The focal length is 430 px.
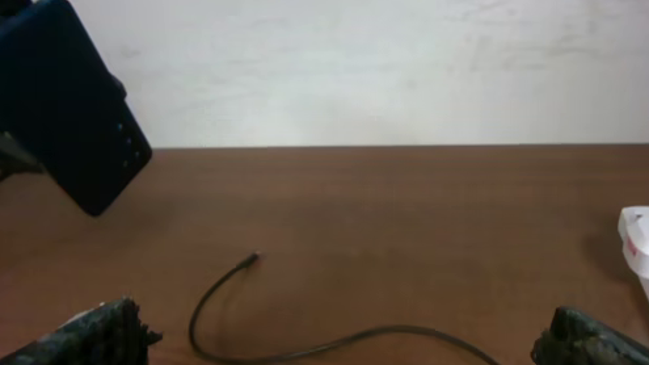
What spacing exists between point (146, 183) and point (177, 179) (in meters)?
0.052

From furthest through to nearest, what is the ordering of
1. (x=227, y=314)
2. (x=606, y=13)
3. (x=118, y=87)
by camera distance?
(x=606, y=13) > (x=227, y=314) > (x=118, y=87)

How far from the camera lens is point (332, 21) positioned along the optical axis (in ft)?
1.908

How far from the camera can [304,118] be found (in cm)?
67.4

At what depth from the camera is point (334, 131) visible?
672mm

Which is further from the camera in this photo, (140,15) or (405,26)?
(140,15)

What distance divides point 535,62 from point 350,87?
0.831 ft

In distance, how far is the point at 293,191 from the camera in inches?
23.03

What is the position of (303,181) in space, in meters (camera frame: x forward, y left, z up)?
(0.602, 0.029, 0.001)

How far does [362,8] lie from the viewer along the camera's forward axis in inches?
22.06

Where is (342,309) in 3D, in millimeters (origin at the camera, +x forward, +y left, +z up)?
(390, -17, -114)

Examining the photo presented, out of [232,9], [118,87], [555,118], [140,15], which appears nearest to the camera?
[118,87]

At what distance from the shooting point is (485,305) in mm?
366

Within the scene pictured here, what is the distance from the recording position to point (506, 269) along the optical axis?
396mm

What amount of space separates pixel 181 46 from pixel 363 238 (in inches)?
16.89

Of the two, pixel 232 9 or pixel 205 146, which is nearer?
pixel 232 9

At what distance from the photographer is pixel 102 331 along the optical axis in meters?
0.084

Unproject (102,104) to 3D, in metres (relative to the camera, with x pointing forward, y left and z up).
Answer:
(0.320, 0.163, 0.058)

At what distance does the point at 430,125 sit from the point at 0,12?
498 mm

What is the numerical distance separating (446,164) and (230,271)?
1.033 ft

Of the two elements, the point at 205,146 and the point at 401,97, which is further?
the point at 205,146

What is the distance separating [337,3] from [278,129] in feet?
0.733

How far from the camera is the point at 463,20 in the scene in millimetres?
531
